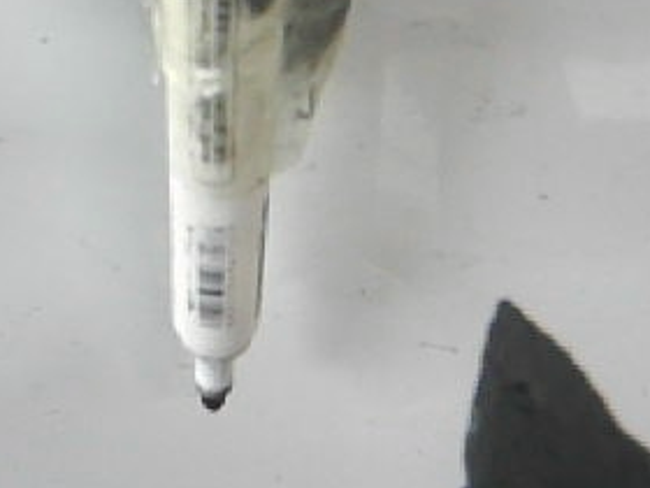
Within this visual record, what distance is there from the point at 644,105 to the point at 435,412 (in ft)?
0.271

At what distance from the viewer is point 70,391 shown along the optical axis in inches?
9.01

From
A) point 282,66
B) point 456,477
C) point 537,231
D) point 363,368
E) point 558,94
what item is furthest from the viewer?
point 456,477

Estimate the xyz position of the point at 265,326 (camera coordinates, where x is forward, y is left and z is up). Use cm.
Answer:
(21.9, 1.1, -1.6)

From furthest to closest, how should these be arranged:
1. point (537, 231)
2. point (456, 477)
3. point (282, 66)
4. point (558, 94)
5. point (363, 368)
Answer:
1. point (456, 477)
2. point (363, 368)
3. point (537, 231)
4. point (558, 94)
5. point (282, 66)

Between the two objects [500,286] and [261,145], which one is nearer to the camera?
[261,145]

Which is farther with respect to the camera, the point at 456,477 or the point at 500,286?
the point at 456,477

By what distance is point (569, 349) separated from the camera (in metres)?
0.229

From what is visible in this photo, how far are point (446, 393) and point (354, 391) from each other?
0.019 meters

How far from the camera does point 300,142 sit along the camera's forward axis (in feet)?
0.591

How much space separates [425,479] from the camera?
0.258 metres

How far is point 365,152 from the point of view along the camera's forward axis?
0.622ft

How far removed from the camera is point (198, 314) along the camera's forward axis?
0.590ft

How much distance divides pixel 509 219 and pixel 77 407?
0.096 meters

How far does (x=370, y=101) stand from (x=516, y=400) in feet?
0.268

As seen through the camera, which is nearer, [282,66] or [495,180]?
[282,66]

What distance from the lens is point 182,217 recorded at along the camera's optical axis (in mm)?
168

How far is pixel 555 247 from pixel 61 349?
9.4 cm

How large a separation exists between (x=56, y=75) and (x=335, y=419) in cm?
10.2

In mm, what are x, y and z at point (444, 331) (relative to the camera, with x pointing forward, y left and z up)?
(223, -22, -16)

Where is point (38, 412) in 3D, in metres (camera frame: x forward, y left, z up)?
(0.233, 0.059, -0.035)

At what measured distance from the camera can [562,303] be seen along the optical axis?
8.64 inches

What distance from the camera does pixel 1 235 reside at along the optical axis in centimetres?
19.7
